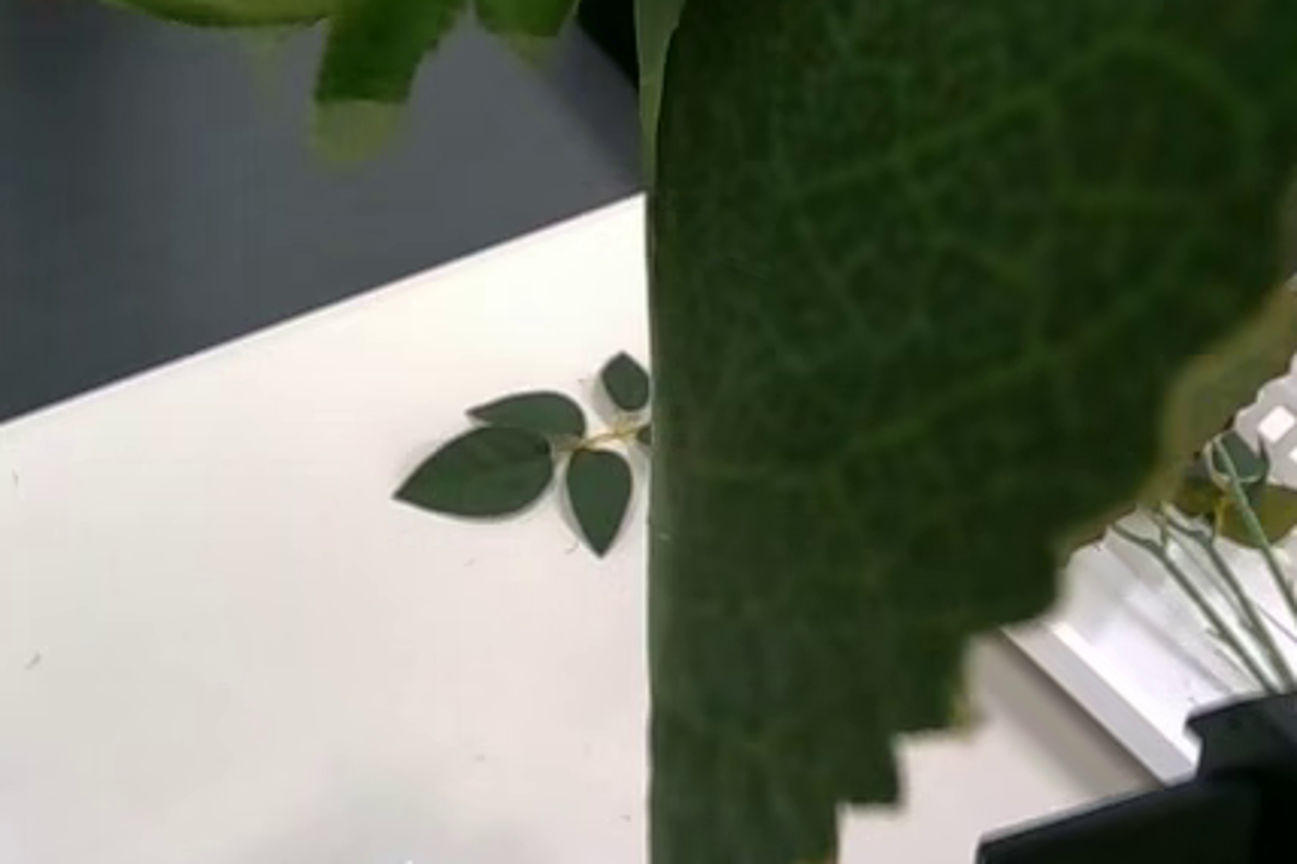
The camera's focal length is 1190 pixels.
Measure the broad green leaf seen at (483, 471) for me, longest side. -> Approximately 6 centimeters.
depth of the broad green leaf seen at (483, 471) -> Depth: 55 centimeters.
